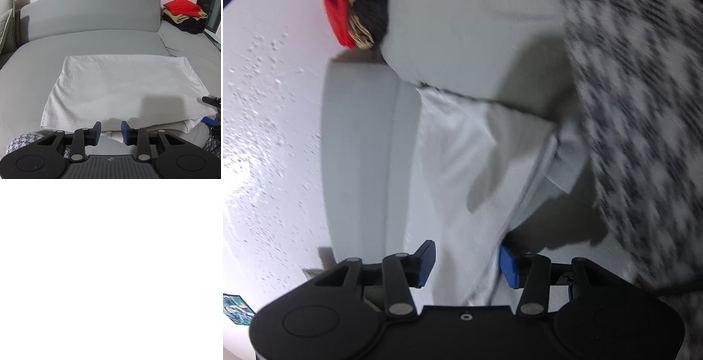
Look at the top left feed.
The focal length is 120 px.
Straight-line distance, the point at (x=67, y=20) to the white T-shirt seen at (x=118, y=86): 510 millimeters.
From where the picture was taken, the point at (x=53, y=51) is about 400 millimeters away.
Between the white T-shirt seen at (x=118, y=86) and the point at (x=67, y=20), the greater distance from the camera belongs to the point at (x=67, y=20).
Measured from the camera, the point at (x=200, y=90) is 269 millimeters away.
The extra depth of the point at (x=206, y=104) over the point at (x=85, y=125) is 35 millimeters.
